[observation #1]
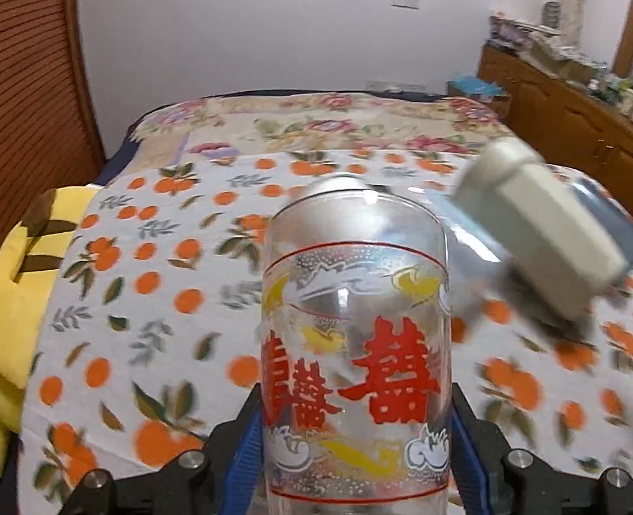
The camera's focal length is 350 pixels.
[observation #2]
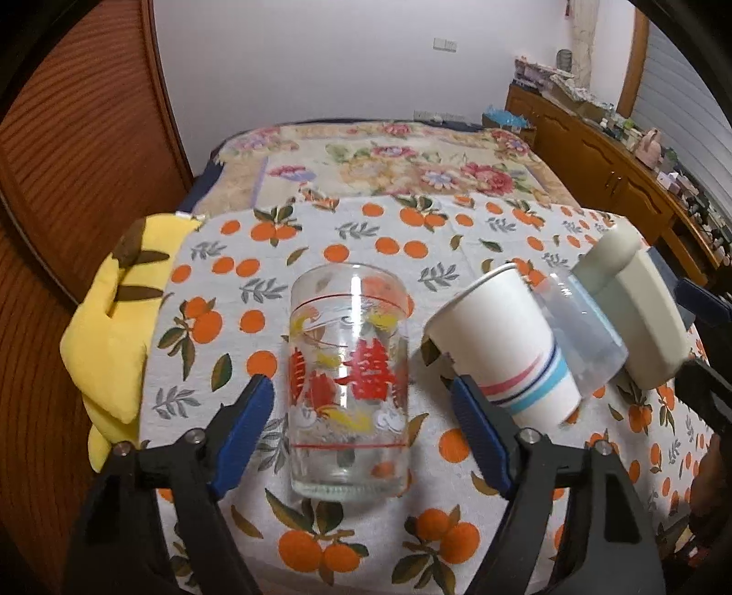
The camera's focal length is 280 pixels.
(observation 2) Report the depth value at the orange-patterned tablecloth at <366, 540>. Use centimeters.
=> It's 11.1 centimetres away.
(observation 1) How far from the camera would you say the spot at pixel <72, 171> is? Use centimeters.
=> About 83.1 centimetres from the camera.
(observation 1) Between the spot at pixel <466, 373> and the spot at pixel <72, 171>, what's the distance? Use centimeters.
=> 110.1 centimetres
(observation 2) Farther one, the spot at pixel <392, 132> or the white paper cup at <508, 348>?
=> The spot at pixel <392, 132>, I'd say.
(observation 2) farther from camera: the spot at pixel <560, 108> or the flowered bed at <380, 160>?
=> The spot at pixel <560, 108> is the more distant one.
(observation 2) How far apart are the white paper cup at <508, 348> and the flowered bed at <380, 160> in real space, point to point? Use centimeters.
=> About 87.0 centimetres.
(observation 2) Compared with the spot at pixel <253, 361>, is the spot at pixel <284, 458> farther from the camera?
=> No.
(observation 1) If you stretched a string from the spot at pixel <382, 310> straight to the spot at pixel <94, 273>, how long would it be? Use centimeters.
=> 24.8 centimetres
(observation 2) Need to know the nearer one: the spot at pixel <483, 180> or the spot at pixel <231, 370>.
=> The closer one is the spot at pixel <231, 370>.
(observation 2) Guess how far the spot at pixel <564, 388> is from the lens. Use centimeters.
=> The camera is 11.0 centimetres from the spot at pixel <564, 388>.
